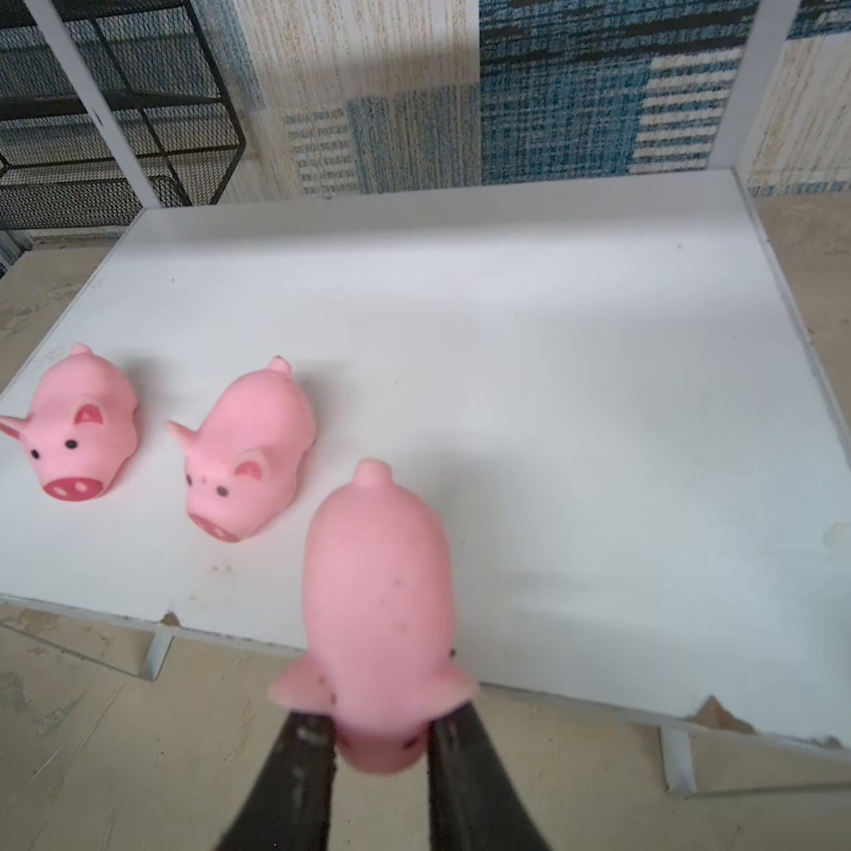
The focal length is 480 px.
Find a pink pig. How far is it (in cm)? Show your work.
Location: (76, 432)
Edges: (40, 381), (118, 470)
Apparent size = sqrt((118 - 40)^2 + (470 - 381)^2) = 118 px
Actual size: about 3.7 cm
Depth = focal length * actual size / apparent size = 480 * 3.7 / 118 = 15.1 cm
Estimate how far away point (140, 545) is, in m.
0.14
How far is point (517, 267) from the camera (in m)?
0.19
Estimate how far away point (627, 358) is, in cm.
15.2
